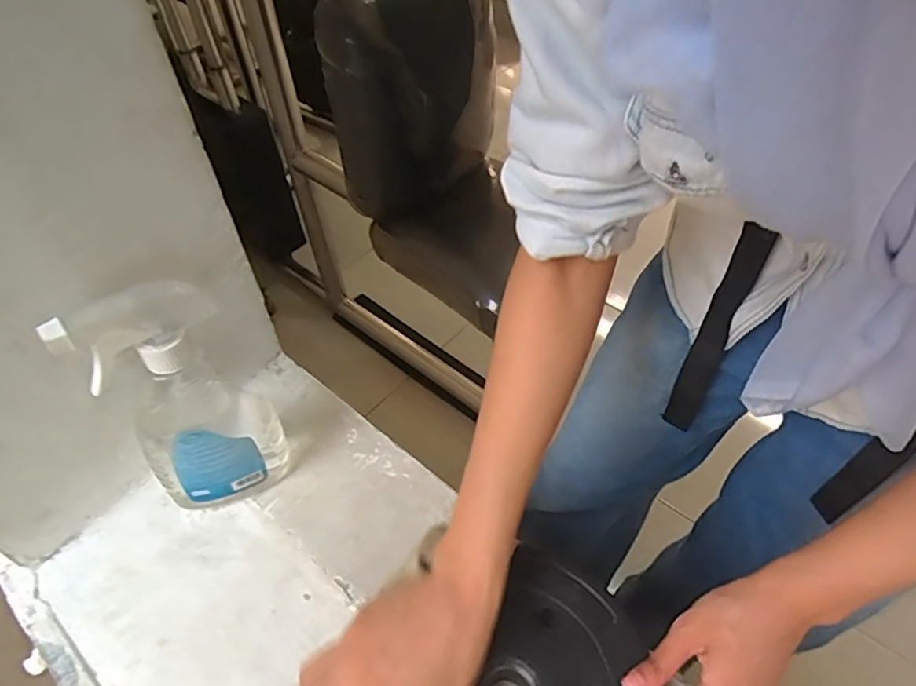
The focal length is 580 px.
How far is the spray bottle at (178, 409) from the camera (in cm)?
41.7
